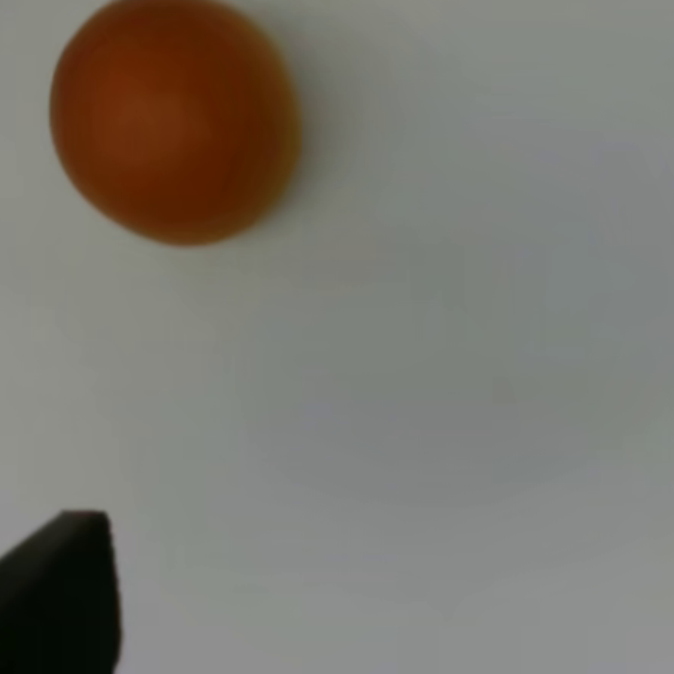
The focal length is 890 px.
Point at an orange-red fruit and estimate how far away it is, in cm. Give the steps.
Pixel: (174, 109)
Edge pixels: (51, 117), (298, 117)
Size in pixels = 298 - 51 = 247 px
Physical size ~ 6.5 cm
Depth = focal length * physical size / size in pixels = 890 * 6.5 / 247 = 23.4 cm
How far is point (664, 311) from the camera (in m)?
0.281
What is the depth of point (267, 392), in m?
0.279
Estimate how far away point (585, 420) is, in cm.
28.0
